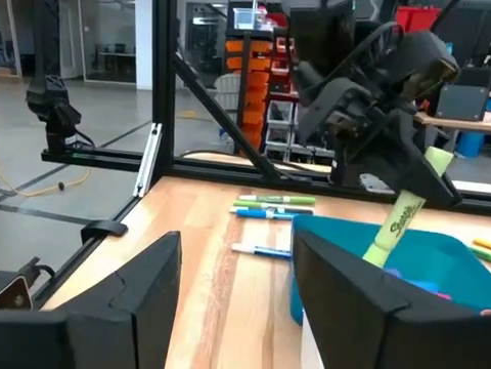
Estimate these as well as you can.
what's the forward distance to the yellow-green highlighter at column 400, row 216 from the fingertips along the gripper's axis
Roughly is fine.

about 15 cm

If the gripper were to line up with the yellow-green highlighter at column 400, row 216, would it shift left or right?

right

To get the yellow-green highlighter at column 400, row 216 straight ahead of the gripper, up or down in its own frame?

down

